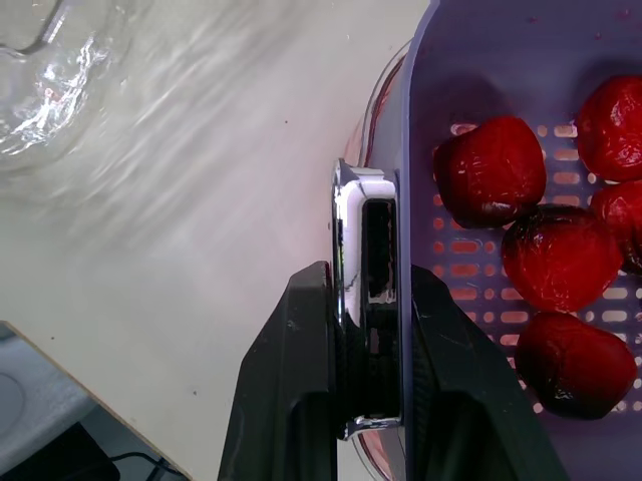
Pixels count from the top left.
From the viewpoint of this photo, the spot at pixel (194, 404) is 17.9 cm away.
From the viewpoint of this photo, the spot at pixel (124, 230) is 17.4 cm away.
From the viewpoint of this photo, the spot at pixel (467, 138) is 12.1 cm away.
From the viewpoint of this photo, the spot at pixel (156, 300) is 17.6 cm away.
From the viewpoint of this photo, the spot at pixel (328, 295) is 7.6 cm away.
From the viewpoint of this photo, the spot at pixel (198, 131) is 17.7 cm away.
